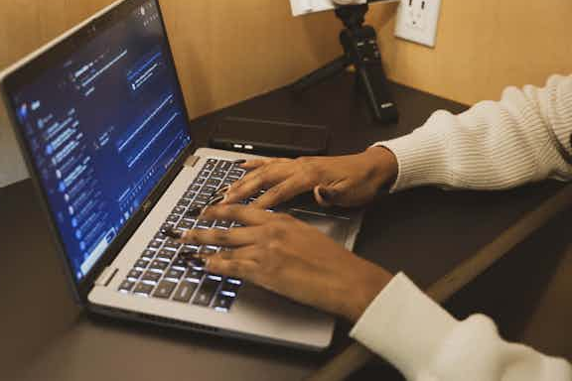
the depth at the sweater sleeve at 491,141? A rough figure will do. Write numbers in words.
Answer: One hundred nineteen centimetres.
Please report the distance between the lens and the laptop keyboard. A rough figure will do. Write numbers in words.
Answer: One hundred two centimetres.
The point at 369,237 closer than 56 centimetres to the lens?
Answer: Nope.
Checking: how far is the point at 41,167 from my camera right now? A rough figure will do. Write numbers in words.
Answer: Ninety-one centimetres.
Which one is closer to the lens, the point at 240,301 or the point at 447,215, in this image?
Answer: The point at 240,301.
